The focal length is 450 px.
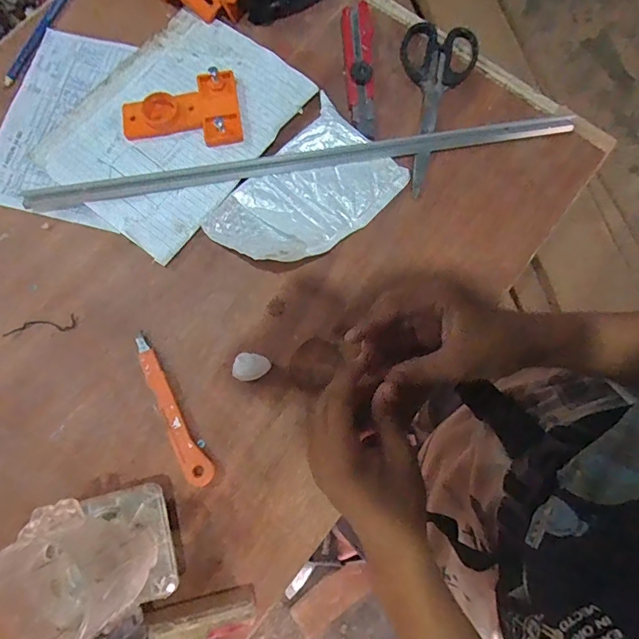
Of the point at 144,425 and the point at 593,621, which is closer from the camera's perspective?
the point at 593,621

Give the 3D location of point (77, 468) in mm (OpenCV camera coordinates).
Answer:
(-208, 128, 389)

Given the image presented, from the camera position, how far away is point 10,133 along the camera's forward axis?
46.0 centimetres

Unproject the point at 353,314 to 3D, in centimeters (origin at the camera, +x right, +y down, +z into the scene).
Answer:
(3.2, -0.5, 42.1)

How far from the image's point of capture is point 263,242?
425 mm

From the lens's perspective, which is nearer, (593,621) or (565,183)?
(593,621)

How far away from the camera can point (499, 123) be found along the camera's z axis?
0.452m

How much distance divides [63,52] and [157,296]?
301 mm

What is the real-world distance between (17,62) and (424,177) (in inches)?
17.60

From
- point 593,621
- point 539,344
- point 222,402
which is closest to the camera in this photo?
point 593,621

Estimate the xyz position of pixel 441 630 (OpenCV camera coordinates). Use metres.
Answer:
(0.084, 0.214, 0.311)

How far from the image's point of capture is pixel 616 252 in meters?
1.338

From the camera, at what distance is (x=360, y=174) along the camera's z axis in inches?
17.55

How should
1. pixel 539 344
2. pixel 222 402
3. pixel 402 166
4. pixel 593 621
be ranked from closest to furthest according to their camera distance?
pixel 593 621
pixel 539 344
pixel 222 402
pixel 402 166

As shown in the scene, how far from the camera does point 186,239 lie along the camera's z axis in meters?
0.435

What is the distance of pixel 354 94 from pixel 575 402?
369mm

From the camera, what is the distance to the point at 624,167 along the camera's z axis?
1472 millimetres

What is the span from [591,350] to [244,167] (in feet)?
1.141

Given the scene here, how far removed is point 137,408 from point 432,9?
1.712 metres

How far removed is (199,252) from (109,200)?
10.1cm

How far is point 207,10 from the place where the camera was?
48.3 centimetres

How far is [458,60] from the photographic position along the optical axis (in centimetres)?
48.0

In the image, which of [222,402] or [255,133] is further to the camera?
[255,133]
